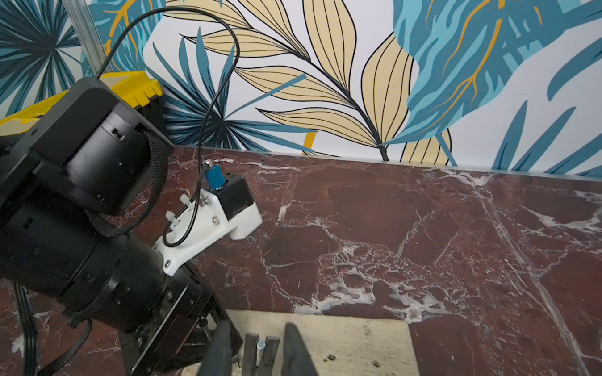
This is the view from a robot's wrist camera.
### Distance of the surface at (455, 307) relative to the surface at (461, 168)? A rough figure will do.
It comes to 0.26 m.

### Which would the camera see as farther away: the surface at (128, 305) or the surface at (455, 307)?
Looks like the surface at (455, 307).

### Is the surface at (460, 31) less than 0.3 m away from where the picture was taken? (yes/no)
No

